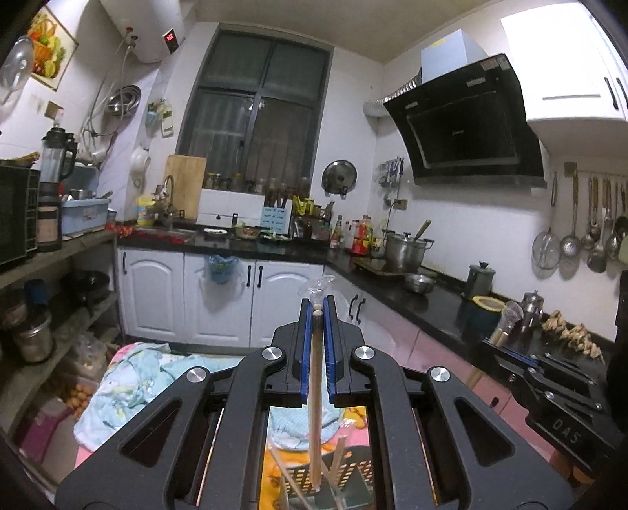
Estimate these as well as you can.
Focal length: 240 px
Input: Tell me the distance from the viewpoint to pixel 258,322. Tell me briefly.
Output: Roughly 4.6 ft from the viewpoint.
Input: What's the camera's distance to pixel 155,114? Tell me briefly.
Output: Looks like 4.2 ft.
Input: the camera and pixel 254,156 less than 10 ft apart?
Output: yep
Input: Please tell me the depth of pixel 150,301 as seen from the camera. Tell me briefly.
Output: The depth is 3.8 ft.
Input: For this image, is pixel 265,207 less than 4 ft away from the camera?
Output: nope
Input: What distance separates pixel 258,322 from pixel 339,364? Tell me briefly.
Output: Looks like 4.7 ft.
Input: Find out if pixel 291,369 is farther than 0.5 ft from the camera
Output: nope
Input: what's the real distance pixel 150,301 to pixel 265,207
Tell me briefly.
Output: Around 3.6 ft.
